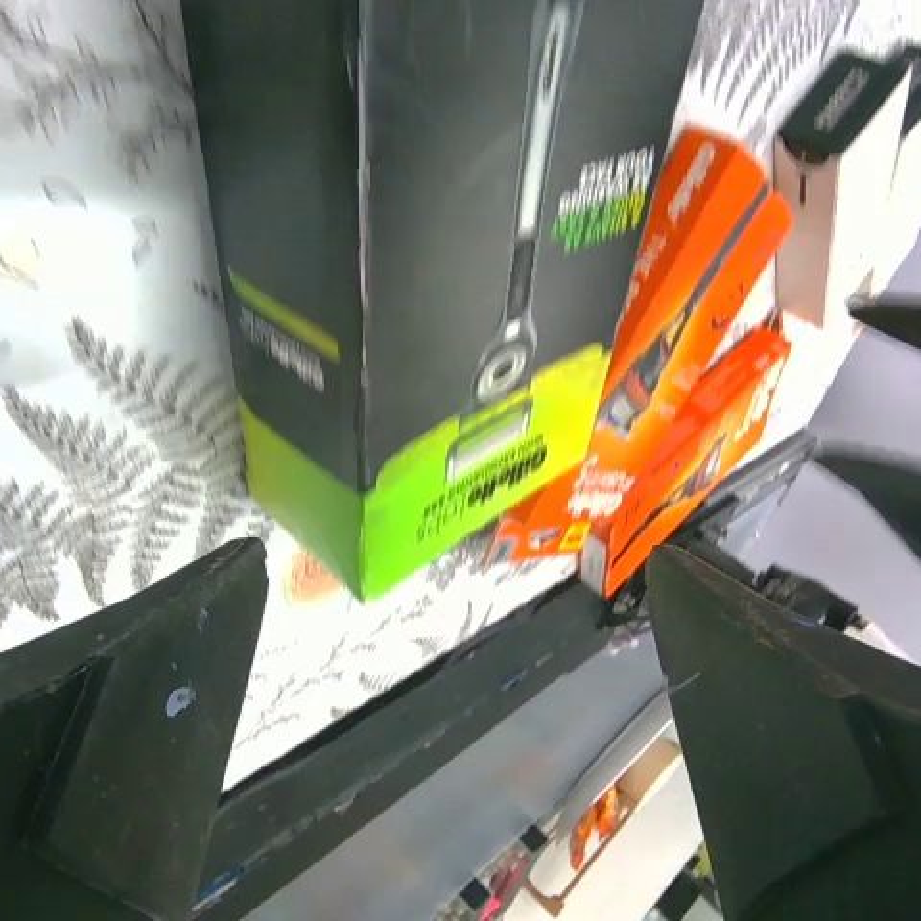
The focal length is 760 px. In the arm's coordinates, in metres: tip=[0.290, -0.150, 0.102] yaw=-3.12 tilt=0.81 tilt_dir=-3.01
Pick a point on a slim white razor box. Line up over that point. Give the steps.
Slim white razor box: at (835, 144)
Going straight down, the gripper lands at: (306, 442)
Gap right in the picture: about 0.299 m
Gap up in the picture: about -0.021 m (measured in the arm's xy plane; from this camera angle, the point appears above the landing spot)
Picture right, in the arm's axes = (cos(yaw), sin(yaw)) = (cos(-3.12), sin(-3.12)) = (-1.000, -0.022)
Picture up, in the arm's axes = (-sin(yaw), cos(yaw)) = (0.022, -1.000)
Move = gap right * picture right + gap up * picture up = 0.299 * (-1.000, -0.022) + (-0.021) * (0.022, -1.000) = (-0.299, 0.014) m
New position = tip + move = (0.290, -0.150) + (-0.299, 0.014) = (-0.009, -0.136) m
Distance to move = sqrt((-0.299)^2 + 0.014^2) = 0.299 m
Already lined up (within 0.02 m)? 0.299 >= 0.02, so no
